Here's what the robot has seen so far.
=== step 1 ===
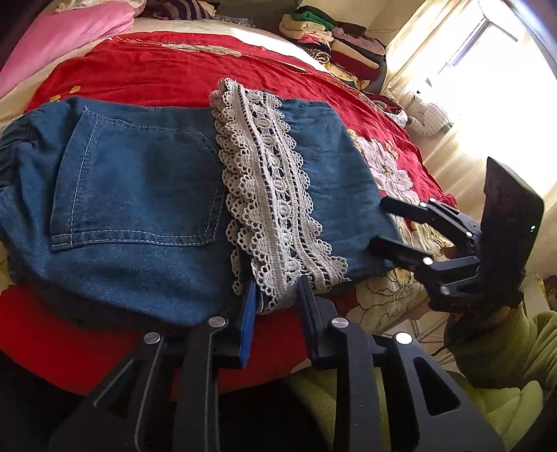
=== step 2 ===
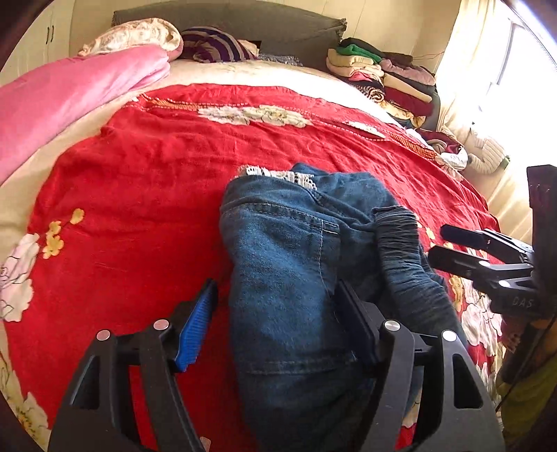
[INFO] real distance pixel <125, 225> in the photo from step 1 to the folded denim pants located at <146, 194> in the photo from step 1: 2.7 cm
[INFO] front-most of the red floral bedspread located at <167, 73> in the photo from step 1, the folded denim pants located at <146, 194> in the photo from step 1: the folded denim pants
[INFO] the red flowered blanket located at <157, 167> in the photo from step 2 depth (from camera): 18.6 cm
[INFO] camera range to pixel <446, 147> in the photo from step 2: 111.2 cm
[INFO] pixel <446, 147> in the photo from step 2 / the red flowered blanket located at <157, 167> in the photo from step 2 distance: 173.2 cm
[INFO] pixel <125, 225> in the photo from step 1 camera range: 8.5 cm
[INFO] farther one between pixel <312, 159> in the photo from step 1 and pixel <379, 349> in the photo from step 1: pixel <312, 159> in the photo from step 1
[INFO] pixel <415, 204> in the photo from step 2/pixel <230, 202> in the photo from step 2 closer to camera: pixel <230, 202> in the photo from step 2
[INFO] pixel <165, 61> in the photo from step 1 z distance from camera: 21.2 cm
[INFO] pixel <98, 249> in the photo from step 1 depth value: 7.0 cm
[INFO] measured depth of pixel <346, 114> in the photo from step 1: 39.2 cm
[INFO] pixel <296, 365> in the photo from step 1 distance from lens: 13.5 cm
